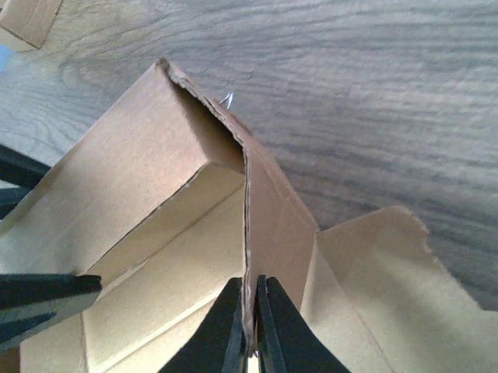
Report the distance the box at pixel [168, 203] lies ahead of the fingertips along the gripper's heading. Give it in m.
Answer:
Only counting the approach direction, the box at pixel [168, 203] is forward of the fingertip plane by 0.007 m.
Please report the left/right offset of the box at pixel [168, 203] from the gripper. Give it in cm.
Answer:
Relative to the jaws, the side-to-side position of the box at pixel [168, 203] is 2.5 cm left.
